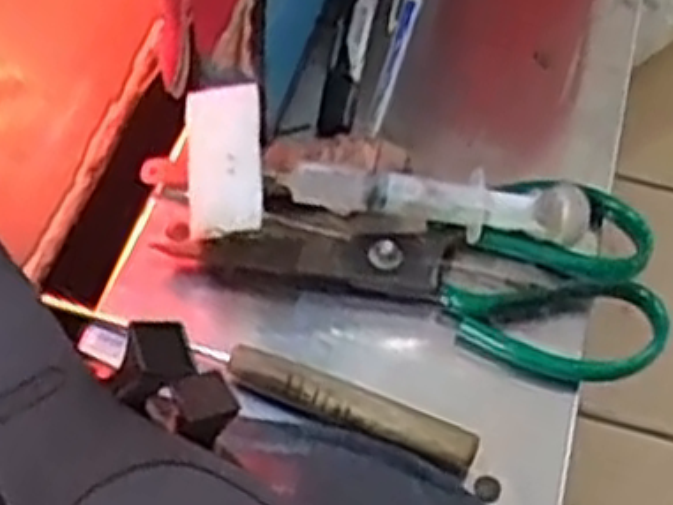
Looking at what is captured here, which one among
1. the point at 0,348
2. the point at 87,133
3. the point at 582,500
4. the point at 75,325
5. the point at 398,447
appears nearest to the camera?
the point at 0,348

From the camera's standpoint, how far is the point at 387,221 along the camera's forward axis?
0.511 m

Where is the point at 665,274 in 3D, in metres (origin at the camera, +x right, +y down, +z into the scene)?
(0.426, 0.028, 1.556)

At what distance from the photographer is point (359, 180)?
500 mm

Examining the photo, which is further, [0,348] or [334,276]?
[334,276]

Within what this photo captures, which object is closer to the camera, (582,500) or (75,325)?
(75,325)

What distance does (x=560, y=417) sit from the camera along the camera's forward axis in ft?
1.641

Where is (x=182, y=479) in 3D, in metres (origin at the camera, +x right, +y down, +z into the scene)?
(-0.048, 0.071, 0.376)

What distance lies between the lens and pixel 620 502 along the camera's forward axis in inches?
53.17

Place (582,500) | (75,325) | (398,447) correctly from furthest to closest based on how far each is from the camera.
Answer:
1. (582,500)
2. (75,325)
3. (398,447)

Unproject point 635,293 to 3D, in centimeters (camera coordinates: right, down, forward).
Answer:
(12.7, 1.7, 51.0)

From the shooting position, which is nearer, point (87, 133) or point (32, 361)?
point (32, 361)

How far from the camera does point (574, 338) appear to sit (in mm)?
513

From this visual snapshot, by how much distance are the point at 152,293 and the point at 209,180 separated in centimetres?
6.4

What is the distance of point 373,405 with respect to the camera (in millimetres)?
456

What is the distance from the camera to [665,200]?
1.654 meters

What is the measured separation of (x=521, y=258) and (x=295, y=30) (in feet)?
0.524

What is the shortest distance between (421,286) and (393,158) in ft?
0.184

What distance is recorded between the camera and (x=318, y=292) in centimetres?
50.5

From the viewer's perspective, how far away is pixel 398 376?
1.652 ft

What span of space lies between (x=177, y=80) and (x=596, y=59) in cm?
22.0

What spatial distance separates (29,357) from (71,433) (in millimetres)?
27

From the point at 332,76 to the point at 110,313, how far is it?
0.168 meters
